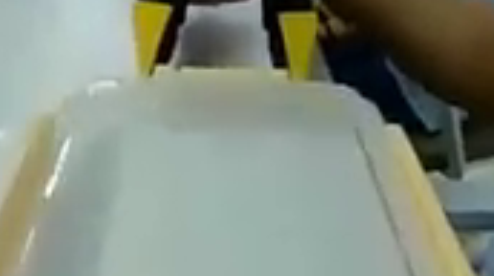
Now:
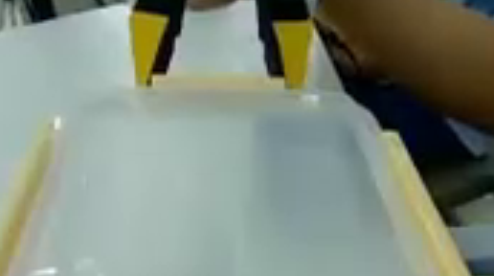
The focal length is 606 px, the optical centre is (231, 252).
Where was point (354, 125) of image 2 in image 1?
moved
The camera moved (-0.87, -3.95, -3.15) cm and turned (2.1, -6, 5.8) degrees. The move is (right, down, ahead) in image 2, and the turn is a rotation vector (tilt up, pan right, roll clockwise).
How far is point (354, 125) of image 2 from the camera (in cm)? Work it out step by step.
In image 1: it moved, so can't triangulate
Estimated depth: about 25.0 cm
